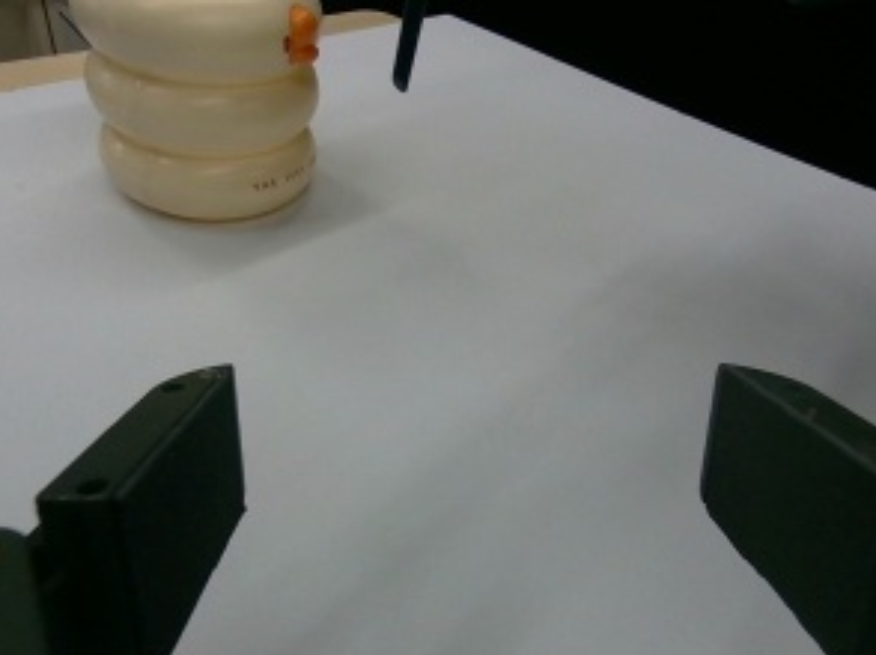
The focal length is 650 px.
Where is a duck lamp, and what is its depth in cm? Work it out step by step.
Location: (210, 123)
Opposite edges: (99, 111), (314, 111)
Span in the image = 314 - 99 = 215 px
Physical span ~ 9.2 cm
Depth = focal length * physical span / span in the image = 650 * 9.2 / 215 = 27.8 cm
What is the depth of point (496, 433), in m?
0.238
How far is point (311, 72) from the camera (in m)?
0.291
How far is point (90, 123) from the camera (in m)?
0.365
